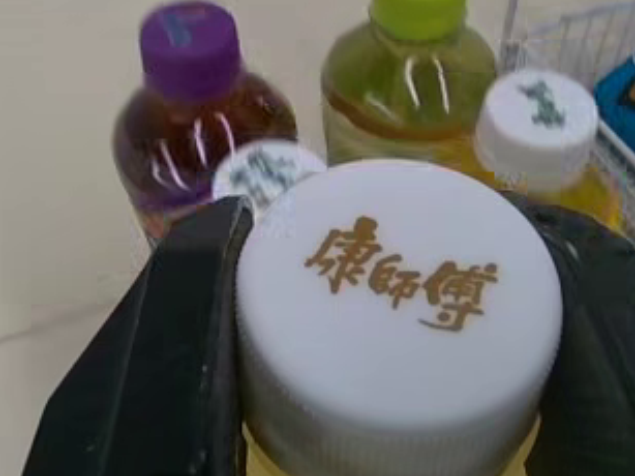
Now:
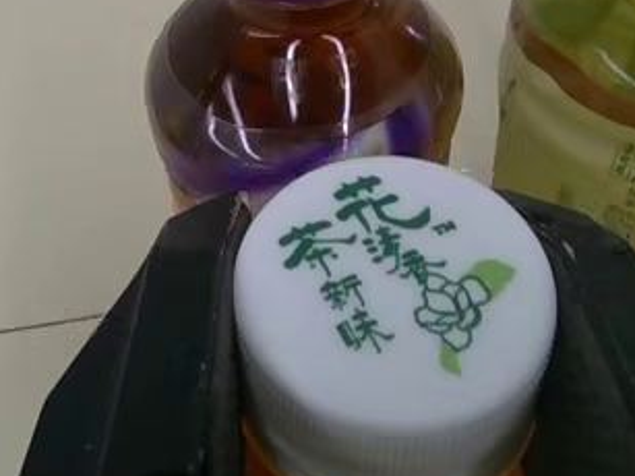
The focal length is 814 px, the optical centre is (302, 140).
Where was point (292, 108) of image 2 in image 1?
[202, 157]
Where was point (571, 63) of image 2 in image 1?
[354, 107]
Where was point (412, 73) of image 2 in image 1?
[267, 127]
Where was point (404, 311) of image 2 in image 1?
moved
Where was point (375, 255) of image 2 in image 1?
moved
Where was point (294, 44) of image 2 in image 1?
[198, 121]
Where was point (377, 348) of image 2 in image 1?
moved
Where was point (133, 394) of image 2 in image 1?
on the gripper
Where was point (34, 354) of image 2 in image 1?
[32, 350]
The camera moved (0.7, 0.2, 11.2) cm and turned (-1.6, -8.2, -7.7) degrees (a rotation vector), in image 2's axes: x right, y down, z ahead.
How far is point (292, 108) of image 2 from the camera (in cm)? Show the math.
Match in image 1: (202, 157)
Lens distortion: small
Without the rotation = (202, 157) rotated by (1.6, 8.2, 7.7) degrees = (319, 129)
Parallax in x = 319 - 292 = 27 px
Pixels from centre = 319 - 302 = 17 px
Depth = (focal length * move right - pixels from centre * move ahead) / parallax = (814 * 0.7 - 17 * 11.2) / 27 = (569.8 - 190.4) / 27 = 379.4 / 27 = 14.1 cm
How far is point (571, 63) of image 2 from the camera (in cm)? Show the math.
Match in image 1: (354, 107)
Lens distortion: small
Without the rotation = (354, 107) rotated by (1.6, 8.2, 7.7) degrees = (478, 99)
Parallax in x = 478 - 571 = -93 px
Pixels from centre = 478 - 302 = 176 px
Depth = (focal length * move right - pixels from centre * move ahead) / parallax = (814 * 0.7 - 176 * 11.2) / (-93) = (569.8 - 1971.2) / (-93) = -1401.4 / (-93) = 15.1 cm
